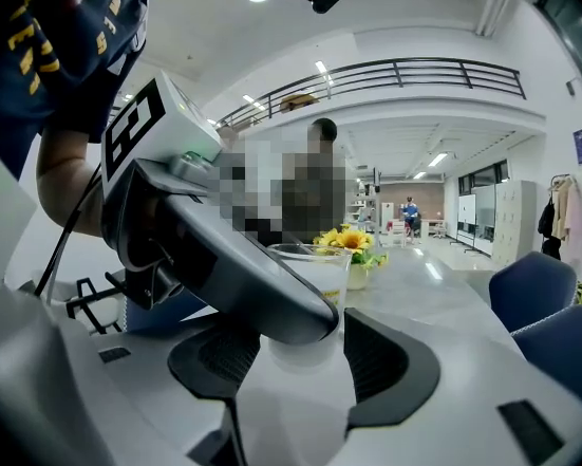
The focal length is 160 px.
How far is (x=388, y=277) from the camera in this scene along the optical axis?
1.552 ft

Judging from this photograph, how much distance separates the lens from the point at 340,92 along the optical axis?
2.249 meters

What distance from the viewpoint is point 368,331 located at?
80 millimetres

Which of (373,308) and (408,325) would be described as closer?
(408,325)

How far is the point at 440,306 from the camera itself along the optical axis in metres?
0.268

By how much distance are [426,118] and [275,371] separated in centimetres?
316.2

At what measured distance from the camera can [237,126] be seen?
11.690 ft

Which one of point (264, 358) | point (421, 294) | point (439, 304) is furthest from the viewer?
point (421, 294)

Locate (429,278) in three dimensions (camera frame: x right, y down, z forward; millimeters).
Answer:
(454, 154, 411)

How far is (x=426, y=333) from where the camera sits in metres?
0.211

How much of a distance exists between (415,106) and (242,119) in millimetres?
3703

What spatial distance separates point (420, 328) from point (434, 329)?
29mm

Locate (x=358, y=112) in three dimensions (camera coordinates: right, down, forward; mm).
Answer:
(1033, -1884, 1994)

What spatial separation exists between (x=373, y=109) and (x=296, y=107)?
162.0cm

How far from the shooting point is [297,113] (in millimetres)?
2388

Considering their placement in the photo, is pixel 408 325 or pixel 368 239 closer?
pixel 408 325

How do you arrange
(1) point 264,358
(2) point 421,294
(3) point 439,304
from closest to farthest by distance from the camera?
1. (1) point 264,358
2. (3) point 439,304
3. (2) point 421,294

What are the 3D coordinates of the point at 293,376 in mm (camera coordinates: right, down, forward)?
(0, 195, 175)

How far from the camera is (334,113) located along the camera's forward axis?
216.8 centimetres

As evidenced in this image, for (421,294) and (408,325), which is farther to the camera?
(421,294)

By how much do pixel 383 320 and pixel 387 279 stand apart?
0.238 metres

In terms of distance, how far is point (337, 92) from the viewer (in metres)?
2.292

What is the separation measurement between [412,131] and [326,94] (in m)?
1.882
